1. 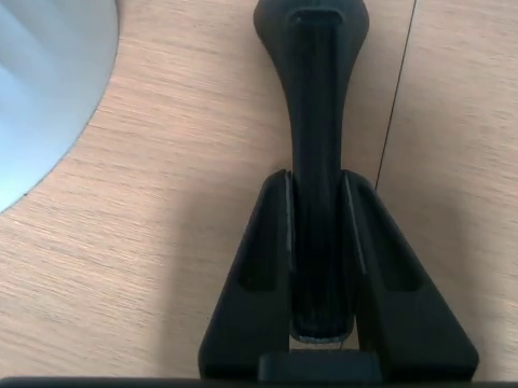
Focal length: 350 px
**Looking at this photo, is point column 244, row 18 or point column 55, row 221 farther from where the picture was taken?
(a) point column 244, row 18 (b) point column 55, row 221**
a

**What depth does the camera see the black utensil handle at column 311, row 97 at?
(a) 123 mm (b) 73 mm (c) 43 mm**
a

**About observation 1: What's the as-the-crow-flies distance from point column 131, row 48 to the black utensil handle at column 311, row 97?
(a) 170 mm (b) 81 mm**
b

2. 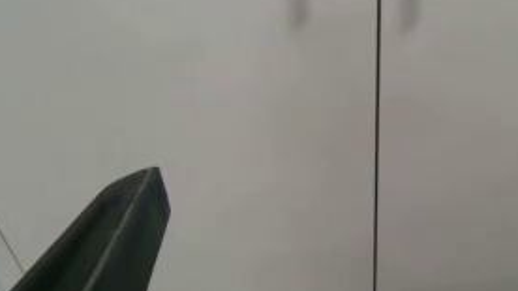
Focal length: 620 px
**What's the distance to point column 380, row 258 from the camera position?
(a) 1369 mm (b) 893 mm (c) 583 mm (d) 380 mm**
c

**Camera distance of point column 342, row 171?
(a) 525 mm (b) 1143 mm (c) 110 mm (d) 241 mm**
a

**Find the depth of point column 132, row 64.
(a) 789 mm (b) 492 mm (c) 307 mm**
b

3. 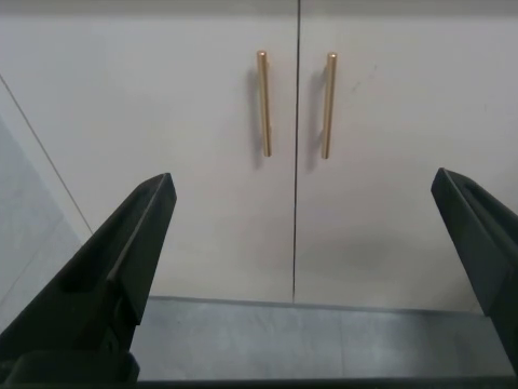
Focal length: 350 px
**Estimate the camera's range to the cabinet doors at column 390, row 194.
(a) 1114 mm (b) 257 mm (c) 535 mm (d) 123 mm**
c

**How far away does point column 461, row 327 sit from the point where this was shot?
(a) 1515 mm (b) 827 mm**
b

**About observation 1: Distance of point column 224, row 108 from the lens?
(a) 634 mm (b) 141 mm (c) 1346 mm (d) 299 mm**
b

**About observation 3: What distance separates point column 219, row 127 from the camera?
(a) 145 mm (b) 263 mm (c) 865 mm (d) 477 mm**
d

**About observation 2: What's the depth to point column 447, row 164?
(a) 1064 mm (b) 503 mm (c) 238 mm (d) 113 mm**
b

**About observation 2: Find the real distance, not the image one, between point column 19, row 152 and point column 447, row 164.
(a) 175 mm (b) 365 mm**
b

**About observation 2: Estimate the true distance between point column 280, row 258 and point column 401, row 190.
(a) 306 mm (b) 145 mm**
b

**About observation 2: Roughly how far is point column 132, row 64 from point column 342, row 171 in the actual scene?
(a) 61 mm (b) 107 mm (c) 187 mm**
c

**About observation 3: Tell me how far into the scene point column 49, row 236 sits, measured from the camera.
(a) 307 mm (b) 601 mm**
b

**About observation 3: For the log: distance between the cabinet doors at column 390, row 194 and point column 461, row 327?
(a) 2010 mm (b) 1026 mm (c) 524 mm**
c

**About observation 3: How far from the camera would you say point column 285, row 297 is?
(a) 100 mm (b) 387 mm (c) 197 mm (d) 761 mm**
d

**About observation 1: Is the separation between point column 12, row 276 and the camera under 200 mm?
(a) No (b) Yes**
b

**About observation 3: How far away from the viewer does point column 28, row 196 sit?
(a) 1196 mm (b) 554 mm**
b

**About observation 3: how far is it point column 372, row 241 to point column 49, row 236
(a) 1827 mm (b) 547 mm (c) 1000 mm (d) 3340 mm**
b

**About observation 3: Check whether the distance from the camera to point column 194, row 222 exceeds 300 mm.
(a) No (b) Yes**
b

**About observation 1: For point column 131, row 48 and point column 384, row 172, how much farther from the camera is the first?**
23 mm

